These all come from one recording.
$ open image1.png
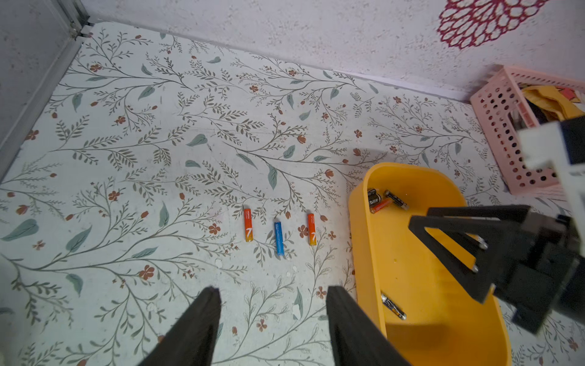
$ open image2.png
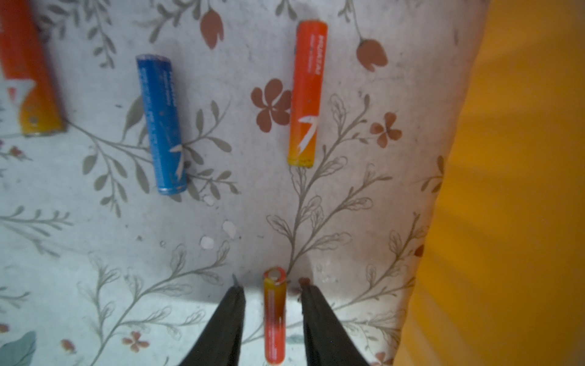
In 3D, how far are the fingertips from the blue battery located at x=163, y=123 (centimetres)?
Roughly 8.4 cm.
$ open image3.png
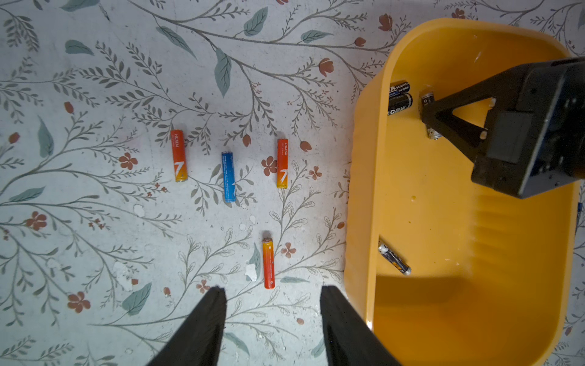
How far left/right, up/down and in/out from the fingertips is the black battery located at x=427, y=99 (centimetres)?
Right by 14.6 cm, up by 6.4 cm and forward by 15.2 cm.
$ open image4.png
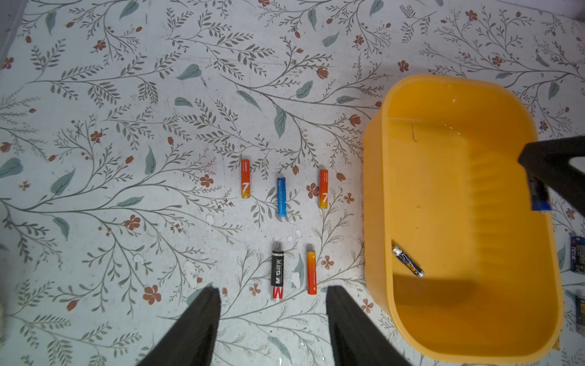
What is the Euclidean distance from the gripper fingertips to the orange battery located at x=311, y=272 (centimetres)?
Roughly 14.1 cm.
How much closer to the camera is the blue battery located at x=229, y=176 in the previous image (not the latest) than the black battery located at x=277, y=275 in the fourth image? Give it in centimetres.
3.2 cm.
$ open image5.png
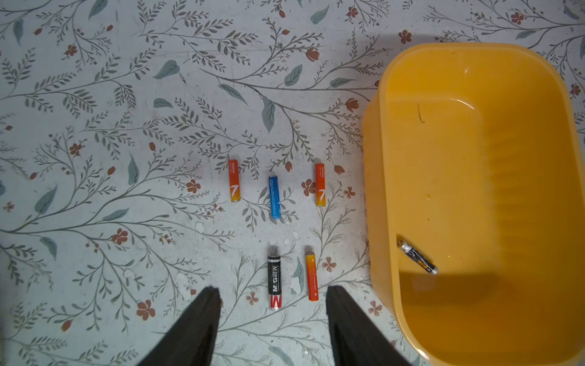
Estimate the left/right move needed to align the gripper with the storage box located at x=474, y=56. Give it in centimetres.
Right by 17.4 cm.
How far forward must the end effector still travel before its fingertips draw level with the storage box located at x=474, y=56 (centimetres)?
Roughly 14.6 cm.
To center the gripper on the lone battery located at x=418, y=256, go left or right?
Right.
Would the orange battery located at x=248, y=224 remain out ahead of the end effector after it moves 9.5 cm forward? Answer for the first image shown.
Yes.
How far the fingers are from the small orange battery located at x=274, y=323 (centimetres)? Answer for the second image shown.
Roughly 1.0 cm.
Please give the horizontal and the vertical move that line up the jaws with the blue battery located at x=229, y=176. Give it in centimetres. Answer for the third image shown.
Left by 4.5 cm and up by 0.7 cm.
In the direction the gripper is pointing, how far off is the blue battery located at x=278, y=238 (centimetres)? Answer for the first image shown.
Roughly 15.6 cm.
